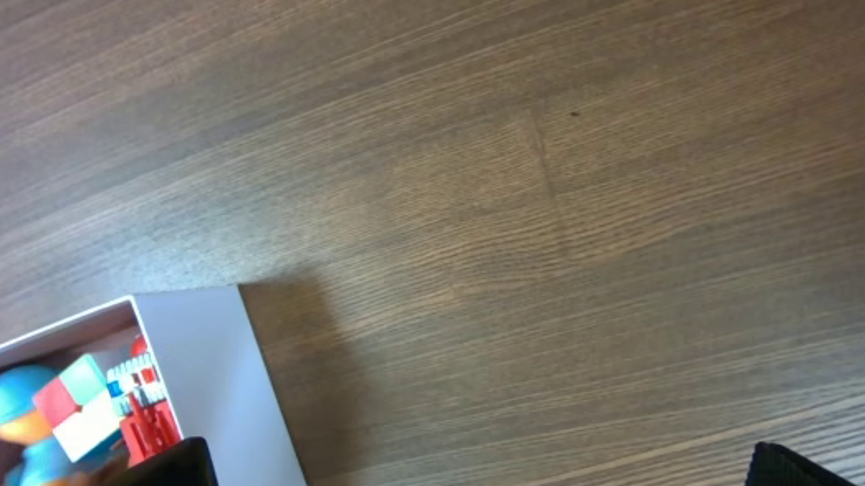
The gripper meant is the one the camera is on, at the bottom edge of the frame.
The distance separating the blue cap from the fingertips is 39 cm.
